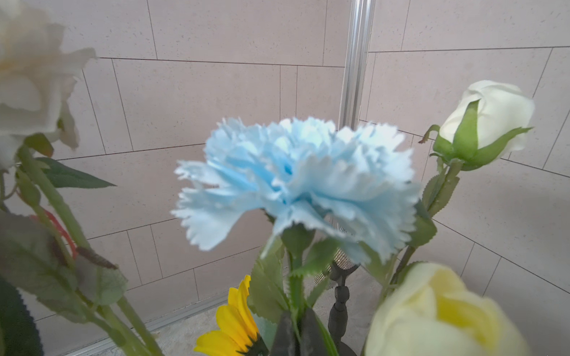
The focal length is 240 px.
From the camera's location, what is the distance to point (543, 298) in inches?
12.14

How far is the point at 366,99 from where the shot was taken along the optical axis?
0.54 m

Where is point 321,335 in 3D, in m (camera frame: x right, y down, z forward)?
(0.011, 0.044, 0.072)

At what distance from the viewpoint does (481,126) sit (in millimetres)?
162

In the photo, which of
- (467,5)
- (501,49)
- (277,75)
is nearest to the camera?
(501,49)

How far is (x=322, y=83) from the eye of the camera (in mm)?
526

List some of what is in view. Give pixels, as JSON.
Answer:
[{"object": "light blue carnation", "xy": [298, 180]}]

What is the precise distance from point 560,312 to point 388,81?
413 millimetres

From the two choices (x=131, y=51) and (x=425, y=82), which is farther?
(x=425, y=82)

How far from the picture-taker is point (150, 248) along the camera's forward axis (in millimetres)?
487

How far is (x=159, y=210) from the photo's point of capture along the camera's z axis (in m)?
0.47

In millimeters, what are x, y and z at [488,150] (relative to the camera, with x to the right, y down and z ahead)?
(143, -18, 163)

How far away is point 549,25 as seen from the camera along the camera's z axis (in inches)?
10.45

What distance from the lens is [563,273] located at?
287 millimetres

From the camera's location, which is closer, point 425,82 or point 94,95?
point 94,95

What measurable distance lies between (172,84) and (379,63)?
0.39m

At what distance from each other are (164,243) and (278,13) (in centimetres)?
46.4

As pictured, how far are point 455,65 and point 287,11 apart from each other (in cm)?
30.0
